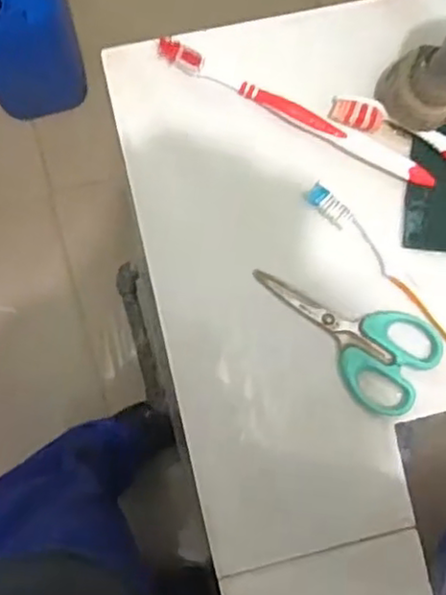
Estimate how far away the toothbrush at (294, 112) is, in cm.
40.8
